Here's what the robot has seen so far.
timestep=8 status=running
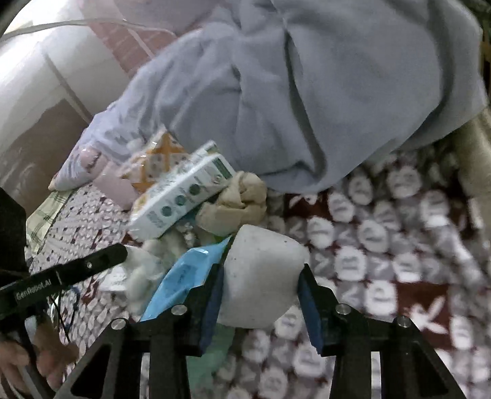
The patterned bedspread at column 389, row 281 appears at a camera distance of 4.8 inches.
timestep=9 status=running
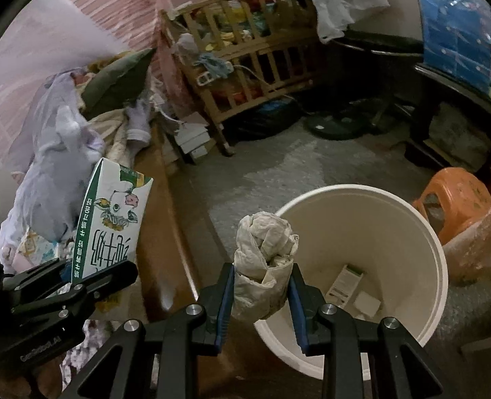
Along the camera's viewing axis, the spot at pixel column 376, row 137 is 34.1 inches out.
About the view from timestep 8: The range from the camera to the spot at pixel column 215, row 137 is 8.7 inches.
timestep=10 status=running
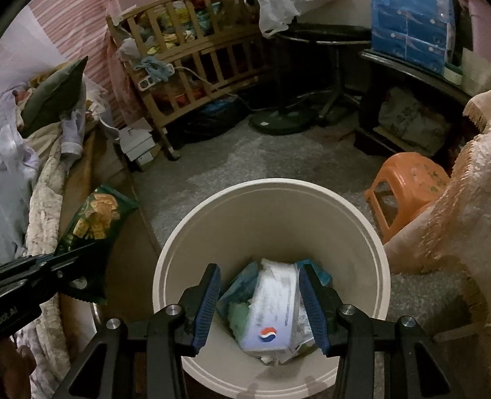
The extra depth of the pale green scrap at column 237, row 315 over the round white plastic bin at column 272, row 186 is 1.7 inches.
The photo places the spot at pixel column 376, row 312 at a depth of 6.0 inches.
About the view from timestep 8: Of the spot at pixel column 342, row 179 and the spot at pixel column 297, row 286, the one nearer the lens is the spot at pixel column 297, row 286.
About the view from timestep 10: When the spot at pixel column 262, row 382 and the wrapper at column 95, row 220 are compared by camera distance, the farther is the spot at pixel column 262, row 382.
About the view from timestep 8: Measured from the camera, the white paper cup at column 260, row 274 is 3.7 inches away.
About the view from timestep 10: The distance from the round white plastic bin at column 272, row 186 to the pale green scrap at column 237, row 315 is 9.0 inches.
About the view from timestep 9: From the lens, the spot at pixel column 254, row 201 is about 33.1 inches away.
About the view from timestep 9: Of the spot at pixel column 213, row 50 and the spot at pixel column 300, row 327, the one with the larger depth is the spot at pixel column 213, row 50.
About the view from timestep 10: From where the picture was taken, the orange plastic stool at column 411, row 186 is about 16.3 inches away.
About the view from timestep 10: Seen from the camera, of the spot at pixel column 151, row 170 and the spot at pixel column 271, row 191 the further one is the spot at pixel column 151, row 170.
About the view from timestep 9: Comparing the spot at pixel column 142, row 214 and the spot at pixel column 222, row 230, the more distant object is the spot at pixel column 222, row 230.
